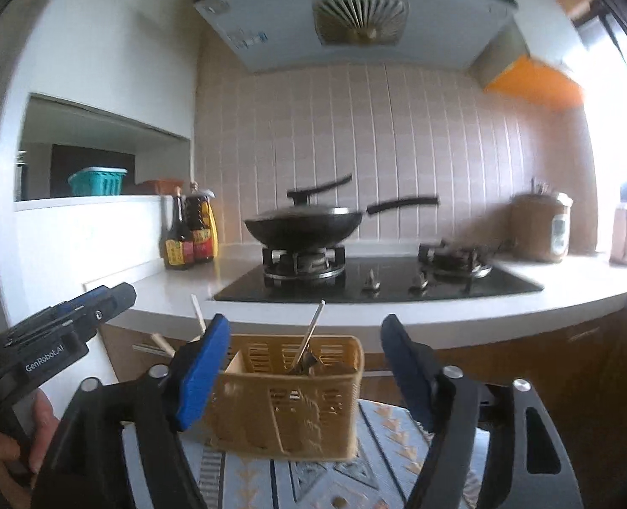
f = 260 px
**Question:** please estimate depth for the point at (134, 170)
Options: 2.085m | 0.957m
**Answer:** 0.957m

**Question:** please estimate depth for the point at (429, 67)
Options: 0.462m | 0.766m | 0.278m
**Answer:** 0.766m

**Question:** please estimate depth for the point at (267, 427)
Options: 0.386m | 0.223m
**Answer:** 0.223m

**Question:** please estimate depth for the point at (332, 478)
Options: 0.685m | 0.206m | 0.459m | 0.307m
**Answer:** 0.206m

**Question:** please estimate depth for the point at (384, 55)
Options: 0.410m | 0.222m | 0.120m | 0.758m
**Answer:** 0.758m

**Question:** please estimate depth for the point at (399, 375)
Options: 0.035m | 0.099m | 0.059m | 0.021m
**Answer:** 0.099m

